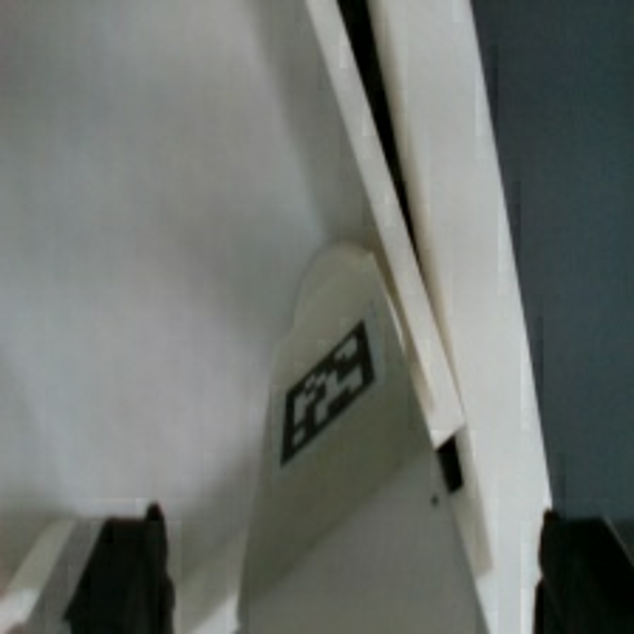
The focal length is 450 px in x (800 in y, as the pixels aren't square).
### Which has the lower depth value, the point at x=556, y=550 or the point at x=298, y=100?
The point at x=556, y=550

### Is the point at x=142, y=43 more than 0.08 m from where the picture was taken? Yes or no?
Yes

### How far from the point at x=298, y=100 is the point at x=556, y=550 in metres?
0.102 m

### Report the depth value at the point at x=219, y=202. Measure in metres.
0.148 m

